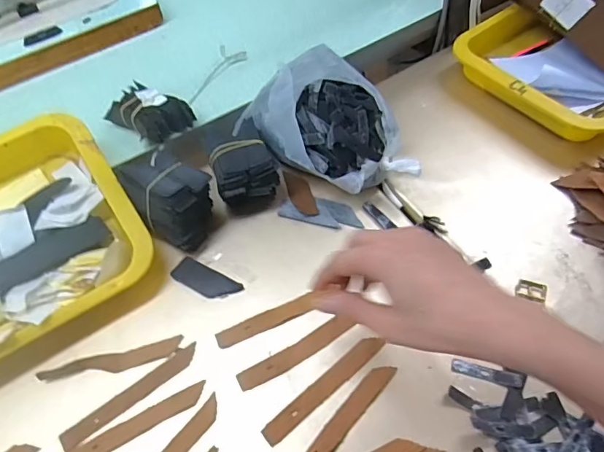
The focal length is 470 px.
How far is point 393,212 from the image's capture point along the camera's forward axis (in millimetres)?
480

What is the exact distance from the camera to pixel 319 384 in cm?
38.7

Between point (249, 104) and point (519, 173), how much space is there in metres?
0.30

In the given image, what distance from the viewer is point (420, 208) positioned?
467 mm

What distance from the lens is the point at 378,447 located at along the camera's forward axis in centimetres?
35.8

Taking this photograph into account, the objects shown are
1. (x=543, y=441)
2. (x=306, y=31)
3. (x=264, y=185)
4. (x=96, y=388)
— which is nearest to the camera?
(x=543, y=441)

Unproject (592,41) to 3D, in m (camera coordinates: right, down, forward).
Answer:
(0.326, -0.208, 0.525)

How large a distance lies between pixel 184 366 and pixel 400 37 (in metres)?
0.46

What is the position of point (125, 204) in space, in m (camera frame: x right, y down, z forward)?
(-0.166, -0.020, 0.439)

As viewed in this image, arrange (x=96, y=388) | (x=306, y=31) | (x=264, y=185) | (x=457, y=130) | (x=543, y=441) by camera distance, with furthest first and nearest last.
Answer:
(x=306, y=31) → (x=457, y=130) → (x=264, y=185) → (x=96, y=388) → (x=543, y=441)

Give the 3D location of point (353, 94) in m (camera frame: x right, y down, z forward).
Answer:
(0.050, -0.128, 0.453)

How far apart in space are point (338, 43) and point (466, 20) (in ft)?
0.53

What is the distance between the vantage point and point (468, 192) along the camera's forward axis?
47.1 centimetres

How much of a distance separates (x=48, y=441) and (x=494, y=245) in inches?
16.49

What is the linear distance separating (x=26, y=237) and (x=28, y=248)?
1.1cm

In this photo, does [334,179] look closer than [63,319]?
No

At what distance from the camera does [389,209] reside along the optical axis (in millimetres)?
481

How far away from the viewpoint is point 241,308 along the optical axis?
1.401 feet

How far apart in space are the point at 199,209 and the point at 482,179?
285 mm

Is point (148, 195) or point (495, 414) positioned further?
point (148, 195)

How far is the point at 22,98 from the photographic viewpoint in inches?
21.43

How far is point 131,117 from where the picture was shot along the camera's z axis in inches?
19.26

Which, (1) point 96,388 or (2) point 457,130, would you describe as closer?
(1) point 96,388
